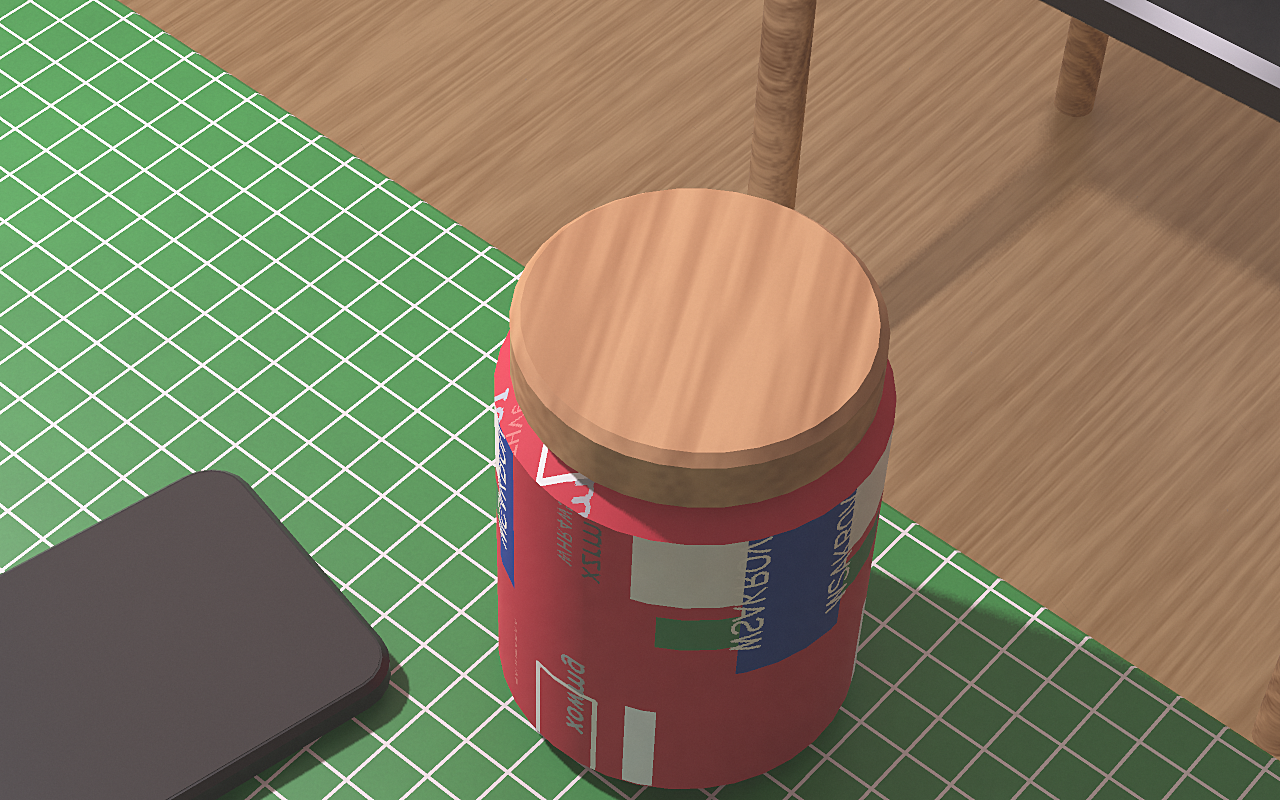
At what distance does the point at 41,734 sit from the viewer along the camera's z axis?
1.734 feet

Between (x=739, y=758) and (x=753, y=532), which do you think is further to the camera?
(x=739, y=758)

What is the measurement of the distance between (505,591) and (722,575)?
62 millimetres

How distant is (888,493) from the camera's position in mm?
1598

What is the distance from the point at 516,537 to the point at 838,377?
73 mm

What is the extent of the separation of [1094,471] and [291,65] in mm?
642

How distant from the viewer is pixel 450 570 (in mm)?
570

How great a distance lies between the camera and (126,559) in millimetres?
559

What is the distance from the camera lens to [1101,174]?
5.876 feet

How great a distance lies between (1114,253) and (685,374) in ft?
4.315

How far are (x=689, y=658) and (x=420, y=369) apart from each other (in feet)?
0.467

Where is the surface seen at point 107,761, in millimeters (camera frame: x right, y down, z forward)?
(-108, 73, 525)

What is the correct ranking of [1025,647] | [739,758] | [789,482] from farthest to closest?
[1025,647], [739,758], [789,482]

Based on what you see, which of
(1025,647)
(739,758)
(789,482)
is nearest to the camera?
(789,482)

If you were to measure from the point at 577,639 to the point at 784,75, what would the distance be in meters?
0.938

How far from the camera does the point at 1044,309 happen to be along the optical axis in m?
1.705

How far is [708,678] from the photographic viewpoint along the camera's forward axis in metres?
0.498

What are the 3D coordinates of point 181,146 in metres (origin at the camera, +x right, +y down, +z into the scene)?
(-0.116, -0.064, 0.655)

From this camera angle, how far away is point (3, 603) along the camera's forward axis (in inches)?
21.65

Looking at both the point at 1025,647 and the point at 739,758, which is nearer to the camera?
the point at 739,758

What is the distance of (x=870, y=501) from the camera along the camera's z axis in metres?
0.488

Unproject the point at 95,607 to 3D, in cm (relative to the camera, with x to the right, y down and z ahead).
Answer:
(-11.6, 4.4, 55.0)
